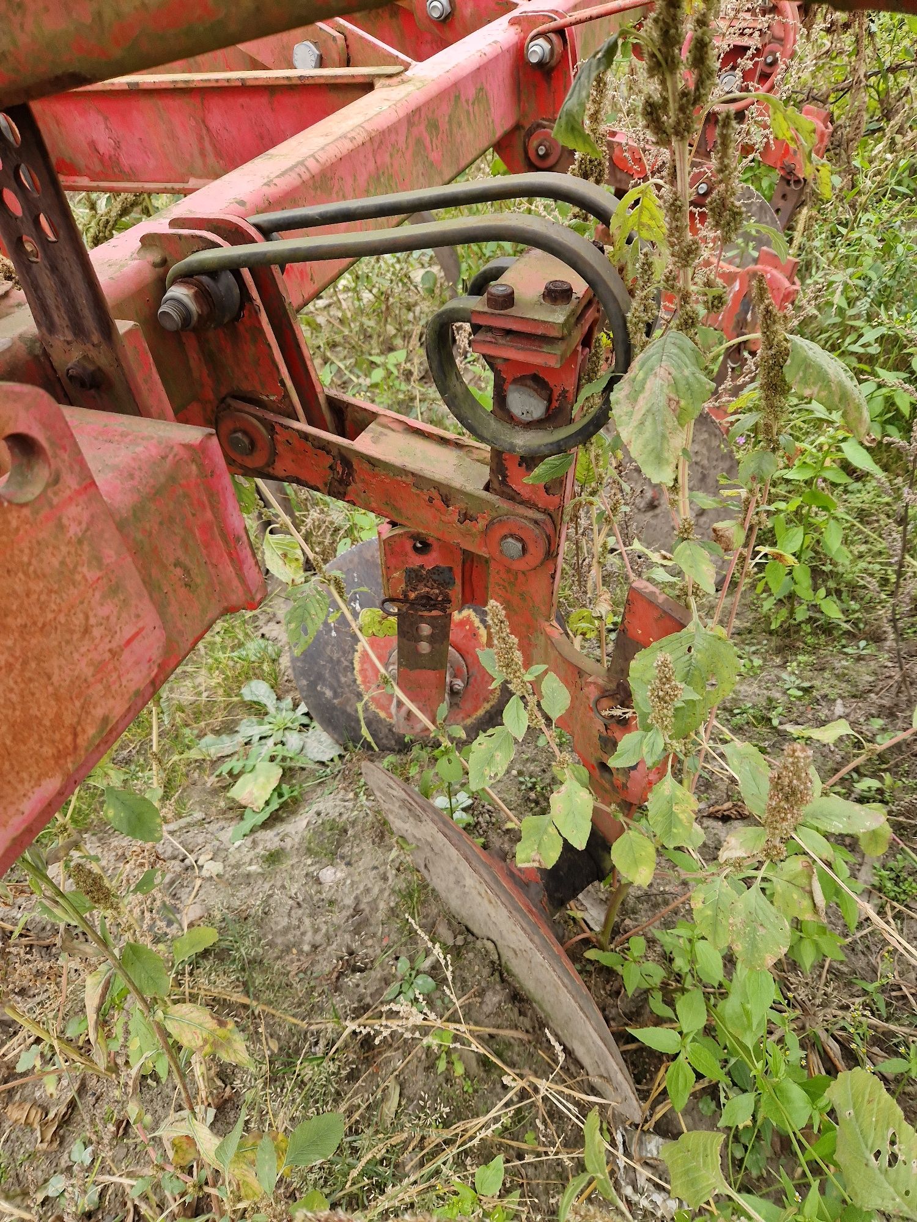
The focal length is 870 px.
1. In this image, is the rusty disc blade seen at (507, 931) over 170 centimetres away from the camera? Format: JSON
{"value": false}
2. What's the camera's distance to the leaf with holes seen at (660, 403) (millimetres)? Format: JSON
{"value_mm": 576}
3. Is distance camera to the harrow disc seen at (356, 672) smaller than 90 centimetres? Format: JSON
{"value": false}
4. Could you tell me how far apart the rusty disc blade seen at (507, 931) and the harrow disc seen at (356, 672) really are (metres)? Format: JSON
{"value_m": 0.542}
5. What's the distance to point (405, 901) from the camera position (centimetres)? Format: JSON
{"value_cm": 117.1}
